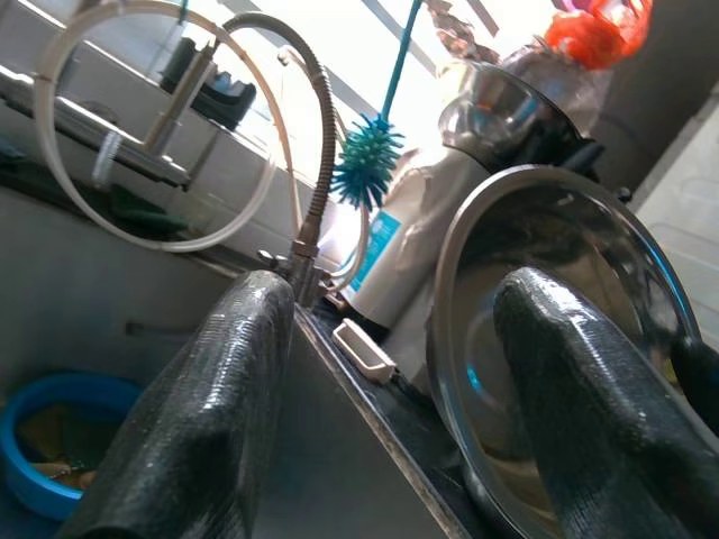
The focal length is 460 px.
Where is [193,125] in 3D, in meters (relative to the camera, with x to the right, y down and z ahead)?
(-0.174, -0.147, 0.460)

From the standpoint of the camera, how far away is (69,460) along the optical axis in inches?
16.15

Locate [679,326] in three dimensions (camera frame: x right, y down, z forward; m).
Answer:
(0.147, 0.028, 0.204)

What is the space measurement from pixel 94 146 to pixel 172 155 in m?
0.072

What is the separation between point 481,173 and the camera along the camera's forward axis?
524 mm

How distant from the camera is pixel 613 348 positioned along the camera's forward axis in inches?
2.62

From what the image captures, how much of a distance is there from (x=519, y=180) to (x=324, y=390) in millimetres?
318

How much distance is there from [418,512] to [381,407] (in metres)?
0.103

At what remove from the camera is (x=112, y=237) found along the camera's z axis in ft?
1.426

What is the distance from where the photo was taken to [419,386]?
0.479 m

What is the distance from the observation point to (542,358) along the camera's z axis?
7.8cm

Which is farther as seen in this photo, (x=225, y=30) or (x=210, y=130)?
(x=210, y=130)

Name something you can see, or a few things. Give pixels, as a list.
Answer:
- bowl (484, 348)

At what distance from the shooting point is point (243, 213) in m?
0.524

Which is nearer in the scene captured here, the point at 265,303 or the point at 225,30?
the point at 265,303

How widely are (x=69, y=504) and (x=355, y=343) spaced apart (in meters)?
0.287

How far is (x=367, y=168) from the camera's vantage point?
413 millimetres

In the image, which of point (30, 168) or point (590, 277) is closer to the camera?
point (590, 277)
